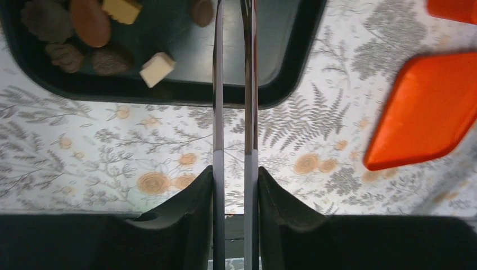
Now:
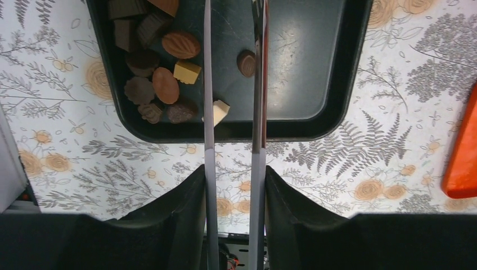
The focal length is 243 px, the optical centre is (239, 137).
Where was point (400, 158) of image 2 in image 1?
[337, 133]
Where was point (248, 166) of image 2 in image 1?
[191, 137]
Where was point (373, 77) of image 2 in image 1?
[326, 48]
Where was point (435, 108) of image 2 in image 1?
[370, 87]
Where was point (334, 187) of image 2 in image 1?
[276, 161]
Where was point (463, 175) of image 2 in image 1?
[380, 150]
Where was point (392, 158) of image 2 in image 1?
[331, 134]
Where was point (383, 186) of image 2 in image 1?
[319, 160]
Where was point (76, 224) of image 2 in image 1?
on the gripper
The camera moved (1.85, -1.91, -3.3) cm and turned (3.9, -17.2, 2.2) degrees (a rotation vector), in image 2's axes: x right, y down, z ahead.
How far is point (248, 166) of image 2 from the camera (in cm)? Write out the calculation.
Same point in image 1: (191, 137)
Lens distortion: small
With the camera's turn undone = (191, 137) rotated by (-3.9, 17.2, -2.2) degrees = (265, 154)
Disparity in x = 265 − 248 = 17 px
Pixels from centre = 265 − 239 = 26 px
Depth = (focal length × move right − pixels from centre × move ahead) / disparity = (243 × 1.85 − 26 × (-3.3)) / 17 = (449.55 − (-85.8)) / 17 = 535.35 / 17 = 31.5 cm
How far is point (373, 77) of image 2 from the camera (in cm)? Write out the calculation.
Same point in image 1: (326, 48)
Lens distortion: small
With the camera's turn undone = (326, 48) rotated by (-3.9, 17.2, -2.2) degrees = (414, 48)
Disparity in x = 414 − 373 = 41 px
Pixels from centre = 414 − 239 = 175 px
Depth = (focal length × move right − pixels from centre × move ahead) / disparity = (243 × 1.85 − 175 × (-3.3)) / 41 = (449.55 − (-577.5)) / 41 = 1027.05 / 41 = 25.0 cm
